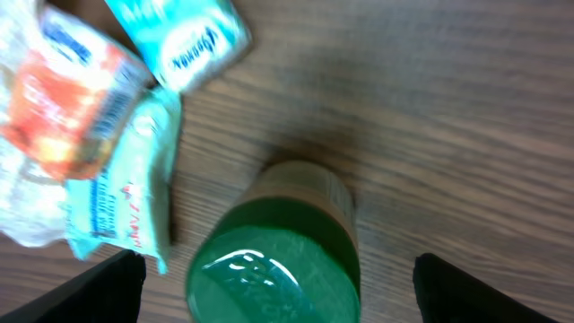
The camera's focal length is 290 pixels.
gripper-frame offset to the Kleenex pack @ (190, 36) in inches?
Estimate: 1.8 in to the left, 2.7 in up and 3.2 in forward.
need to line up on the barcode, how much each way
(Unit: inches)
Move 3.4 in to the left and 1.5 in up.
